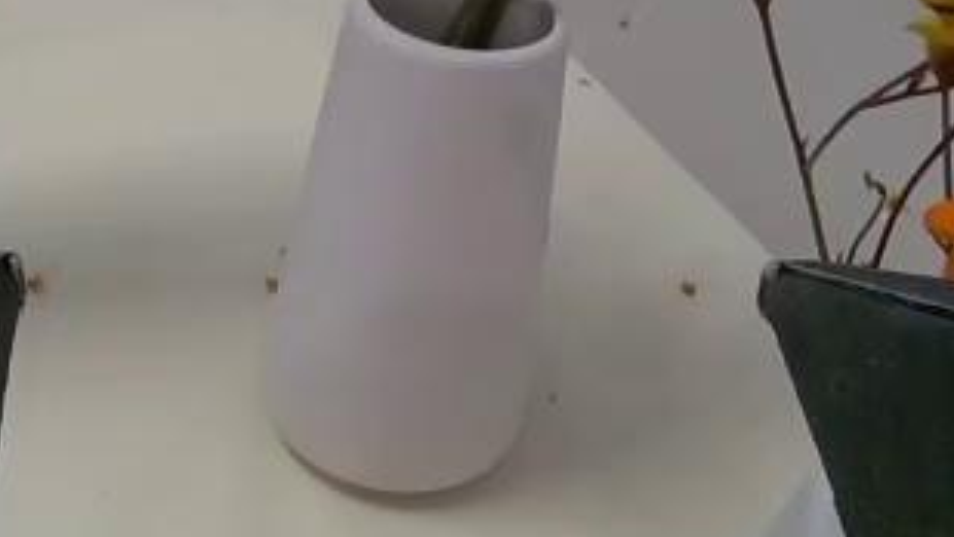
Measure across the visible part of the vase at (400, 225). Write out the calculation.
Real span ≈ 6.6 cm
Edge pixels: (299, 211), (544, 246)
Span in pixels = √((544 - 299)² + (246 - 211)²) = 247 px
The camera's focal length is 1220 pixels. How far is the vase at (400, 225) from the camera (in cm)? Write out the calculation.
Distance = focal length × real span / span in pixels = 1220 × 6.6 / 247 = 32.6 cm
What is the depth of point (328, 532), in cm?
34.4
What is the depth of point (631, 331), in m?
0.426
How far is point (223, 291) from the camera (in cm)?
42.4
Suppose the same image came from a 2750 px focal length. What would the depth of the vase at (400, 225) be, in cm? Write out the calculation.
Distance = focal length × real span / span in pixels = 2750 × 6.6 / 247 = 73.5 cm
